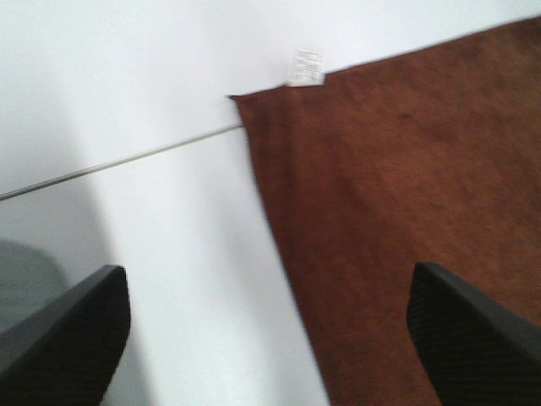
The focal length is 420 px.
width of the tag?
Answer: The real width of the tag is roughly 2.8 centimeters.
Quick one: depth of the tag?
Answer: In camera coordinates, the tag has a depth of 36.1 centimeters.
